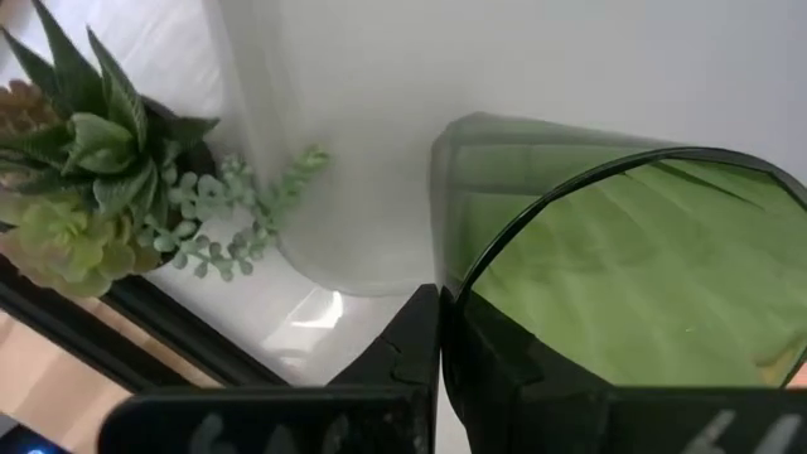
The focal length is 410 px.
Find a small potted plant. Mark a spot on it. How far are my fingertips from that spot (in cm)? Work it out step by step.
Where the fingertips would meet: at (445, 303), depth ≈ 11.0 cm
Small potted plant: at (114, 191), depth ≈ 16.9 cm
Forward = object depth − fingertip depth = 16.9 − 11.0 = 5.9 cm
Right of the fingertips ≈ -13.2 cm
Down from the fingertips ≈ -3.6 cm
Straight-line distance = √(forward² + right² + down²) = √(5.9² + (-13.2)² + (-3.6)²) = 14.9 cm
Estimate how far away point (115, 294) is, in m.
0.275
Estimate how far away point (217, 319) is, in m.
0.296
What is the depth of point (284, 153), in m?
0.253
